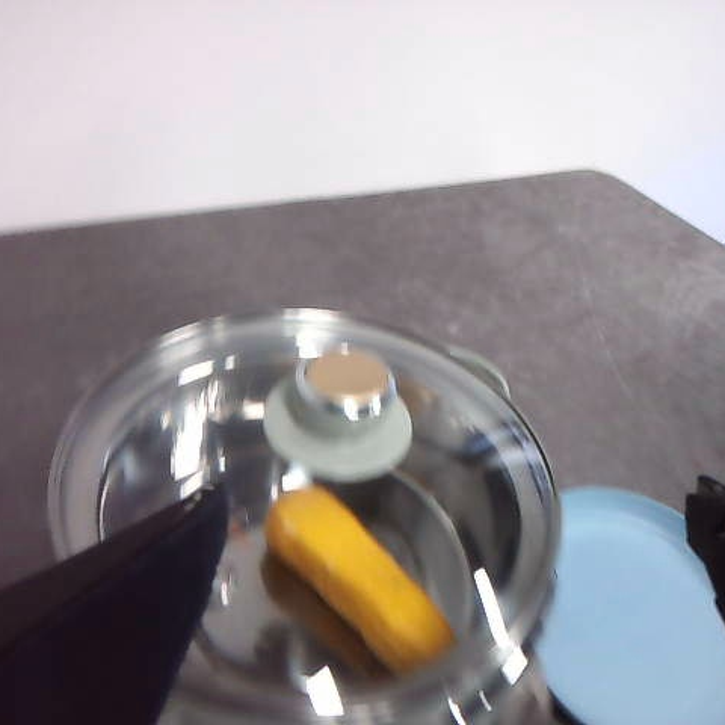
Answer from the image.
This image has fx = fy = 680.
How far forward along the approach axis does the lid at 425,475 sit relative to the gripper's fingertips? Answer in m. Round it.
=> The fingertips would draw even with the lid at 425,475 after a forward move of 0.28 m.
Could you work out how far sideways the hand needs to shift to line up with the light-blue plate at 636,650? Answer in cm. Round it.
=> I need to move sideways to line up with the light-blue plate at 636,650, and the move is 12 cm right.
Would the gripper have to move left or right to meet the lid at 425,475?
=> To reach the lid at 425,475, the hand has to go left.
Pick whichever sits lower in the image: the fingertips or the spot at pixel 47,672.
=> In the image, the spot at pixel 47,672 appears lower than the fingertips.
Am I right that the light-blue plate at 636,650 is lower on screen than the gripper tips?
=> Yes.
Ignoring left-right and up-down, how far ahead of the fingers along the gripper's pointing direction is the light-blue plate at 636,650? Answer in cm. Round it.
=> Depth-wise, along the approach, the light-blue plate at 636,650 lies in front of the fingers by 24 cm.
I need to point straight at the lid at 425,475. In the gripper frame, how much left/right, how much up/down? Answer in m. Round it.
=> Aligning the claw with the lid at 425,475 in gripper coordinates takes 0.02 m left and 0.15 m down.
